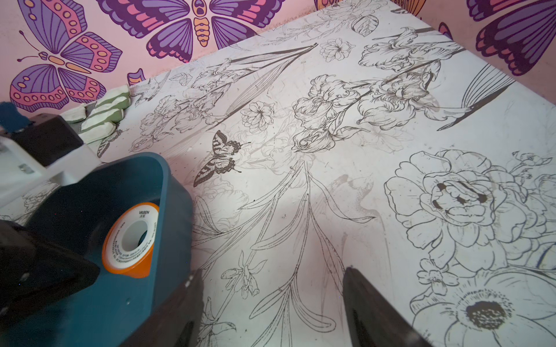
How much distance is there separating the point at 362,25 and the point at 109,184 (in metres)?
0.457

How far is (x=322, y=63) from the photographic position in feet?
1.067

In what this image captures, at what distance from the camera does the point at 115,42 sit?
0.431 metres

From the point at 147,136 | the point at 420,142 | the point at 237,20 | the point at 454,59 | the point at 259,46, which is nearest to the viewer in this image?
the point at 420,142

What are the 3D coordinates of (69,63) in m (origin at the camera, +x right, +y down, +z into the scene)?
(-0.461, -0.226, 0.439)

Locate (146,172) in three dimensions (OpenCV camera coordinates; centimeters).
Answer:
(-14.8, 0.2, 22.8)

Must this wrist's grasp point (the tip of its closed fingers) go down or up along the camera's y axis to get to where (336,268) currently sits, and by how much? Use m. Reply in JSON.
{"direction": "down", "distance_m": 0.030}

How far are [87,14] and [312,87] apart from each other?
473mm

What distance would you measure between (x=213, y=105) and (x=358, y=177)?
0.262 meters

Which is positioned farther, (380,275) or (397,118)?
(397,118)

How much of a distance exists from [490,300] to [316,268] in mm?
121

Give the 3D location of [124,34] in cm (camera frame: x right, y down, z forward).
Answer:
(-32.2, -27.6, 42.3)

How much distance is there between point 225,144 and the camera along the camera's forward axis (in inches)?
11.20

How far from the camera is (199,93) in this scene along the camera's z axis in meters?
0.372

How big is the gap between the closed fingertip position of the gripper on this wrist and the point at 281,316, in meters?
0.093

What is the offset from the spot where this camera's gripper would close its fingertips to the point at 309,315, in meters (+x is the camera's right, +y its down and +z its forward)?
(0.029, 0.060, 0.064)

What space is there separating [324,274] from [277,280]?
42mm

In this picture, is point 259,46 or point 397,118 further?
point 259,46

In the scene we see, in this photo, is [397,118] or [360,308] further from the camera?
[397,118]

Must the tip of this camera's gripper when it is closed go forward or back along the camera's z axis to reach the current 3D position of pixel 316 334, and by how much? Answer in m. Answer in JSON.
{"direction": "forward", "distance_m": 0.057}

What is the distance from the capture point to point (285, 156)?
0.811 ft

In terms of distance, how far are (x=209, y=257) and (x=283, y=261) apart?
3.10 inches

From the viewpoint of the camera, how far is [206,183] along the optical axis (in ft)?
0.840

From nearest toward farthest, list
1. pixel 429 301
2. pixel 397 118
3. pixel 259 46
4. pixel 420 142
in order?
pixel 429 301
pixel 420 142
pixel 397 118
pixel 259 46

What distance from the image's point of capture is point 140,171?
22.5 cm

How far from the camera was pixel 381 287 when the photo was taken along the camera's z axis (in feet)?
0.514

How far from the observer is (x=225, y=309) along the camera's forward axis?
0.577ft
